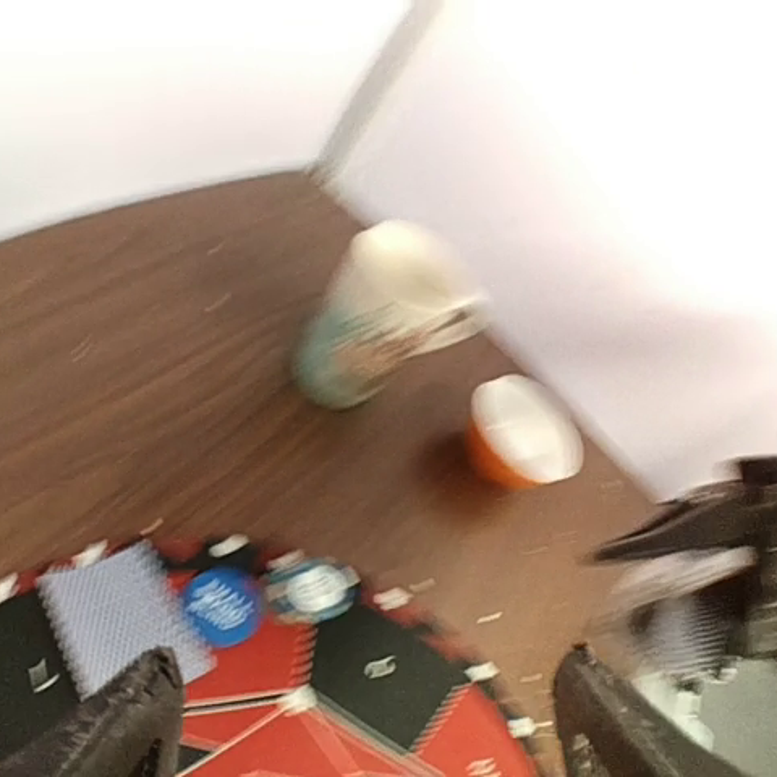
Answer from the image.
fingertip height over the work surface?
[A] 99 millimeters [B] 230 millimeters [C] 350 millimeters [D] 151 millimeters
B
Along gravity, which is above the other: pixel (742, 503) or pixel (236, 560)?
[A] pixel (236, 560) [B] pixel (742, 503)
B
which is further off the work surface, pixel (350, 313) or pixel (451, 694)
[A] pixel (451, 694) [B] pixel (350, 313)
B
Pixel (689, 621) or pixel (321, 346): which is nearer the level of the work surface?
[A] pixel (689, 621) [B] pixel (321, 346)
B
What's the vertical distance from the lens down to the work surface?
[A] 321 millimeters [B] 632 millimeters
A
